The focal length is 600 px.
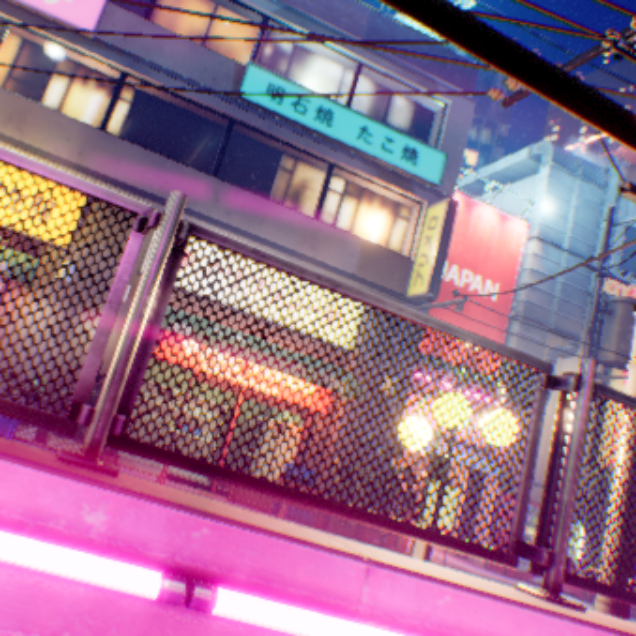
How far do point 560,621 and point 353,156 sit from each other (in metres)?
13.4

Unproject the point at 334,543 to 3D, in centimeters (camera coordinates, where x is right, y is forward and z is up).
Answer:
(5, 278, -99)

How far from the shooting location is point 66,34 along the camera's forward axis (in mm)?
12322

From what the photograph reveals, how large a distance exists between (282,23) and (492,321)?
10.2 meters

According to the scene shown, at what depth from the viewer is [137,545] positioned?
2252 mm

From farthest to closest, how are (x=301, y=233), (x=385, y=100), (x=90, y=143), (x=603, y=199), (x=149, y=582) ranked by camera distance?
1. (x=603, y=199)
2. (x=385, y=100)
3. (x=301, y=233)
4. (x=90, y=143)
5. (x=149, y=582)

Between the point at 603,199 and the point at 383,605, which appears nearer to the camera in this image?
the point at 383,605

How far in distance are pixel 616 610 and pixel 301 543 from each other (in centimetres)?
304

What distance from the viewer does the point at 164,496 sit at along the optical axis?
2.39 meters

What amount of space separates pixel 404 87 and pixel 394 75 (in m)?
0.43

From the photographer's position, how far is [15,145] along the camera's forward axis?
11.7 metres

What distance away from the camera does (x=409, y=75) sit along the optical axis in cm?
1628

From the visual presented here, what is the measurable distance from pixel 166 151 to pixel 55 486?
1286 centimetres

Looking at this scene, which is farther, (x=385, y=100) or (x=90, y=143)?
(x=385, y=100)

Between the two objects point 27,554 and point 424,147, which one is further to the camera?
point 424,147

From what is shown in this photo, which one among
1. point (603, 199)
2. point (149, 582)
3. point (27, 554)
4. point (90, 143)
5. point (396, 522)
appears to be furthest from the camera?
point (603, 199)

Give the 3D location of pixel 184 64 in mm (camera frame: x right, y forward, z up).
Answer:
(-3185, 13508, 6005)

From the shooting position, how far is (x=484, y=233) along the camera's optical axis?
18.9 meters

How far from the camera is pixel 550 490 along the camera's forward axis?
149 inches

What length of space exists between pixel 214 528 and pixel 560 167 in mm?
20055

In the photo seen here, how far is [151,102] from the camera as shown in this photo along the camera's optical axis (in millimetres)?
13736

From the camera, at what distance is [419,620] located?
2755mm

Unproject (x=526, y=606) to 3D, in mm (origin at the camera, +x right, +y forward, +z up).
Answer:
(894, 3008, -1288)
